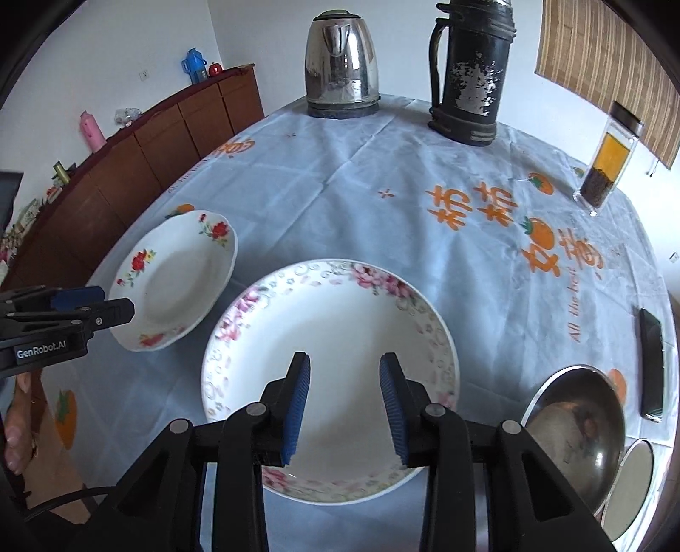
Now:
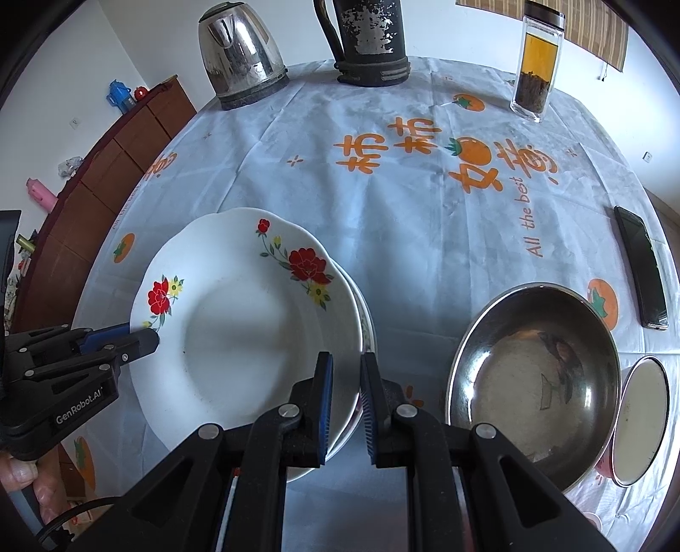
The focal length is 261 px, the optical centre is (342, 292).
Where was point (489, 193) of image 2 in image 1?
[549, 277]
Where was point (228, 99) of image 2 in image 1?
[319, 106]
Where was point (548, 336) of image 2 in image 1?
[582, 411]
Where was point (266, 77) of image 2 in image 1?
[361, 97]
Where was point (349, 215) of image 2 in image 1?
[434, 264]
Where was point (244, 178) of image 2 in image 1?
[332, 192]
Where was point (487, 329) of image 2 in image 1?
[545, 394]
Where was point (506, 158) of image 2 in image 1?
[566, 247]
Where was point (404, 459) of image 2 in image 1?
on the gripper
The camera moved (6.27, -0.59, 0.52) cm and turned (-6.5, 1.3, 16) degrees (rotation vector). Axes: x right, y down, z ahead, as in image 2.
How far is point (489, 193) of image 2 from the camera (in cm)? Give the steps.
Same point in image 1: (549, 277)
Lens distortion: too large to triangulate
Depth ≈ 21.9 cm
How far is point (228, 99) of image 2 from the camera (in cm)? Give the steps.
Same point in image 1: (319, 106)
Lens distortion: too large to triangulate
Depth ≈ 38.5 cm
